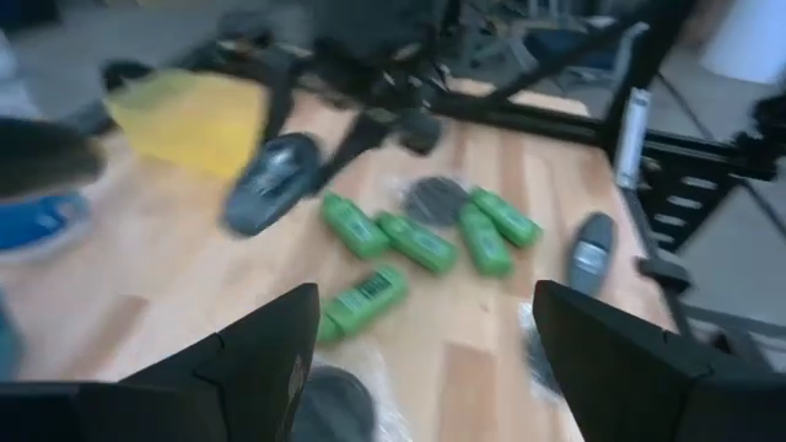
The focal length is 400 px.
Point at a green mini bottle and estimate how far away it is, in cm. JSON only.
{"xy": [415, 241], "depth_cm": 42.2}
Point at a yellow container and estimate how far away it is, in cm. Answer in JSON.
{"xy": [209, 108], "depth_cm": 57.6}
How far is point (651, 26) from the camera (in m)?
0.562
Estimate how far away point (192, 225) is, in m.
0.435
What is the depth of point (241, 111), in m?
0.572
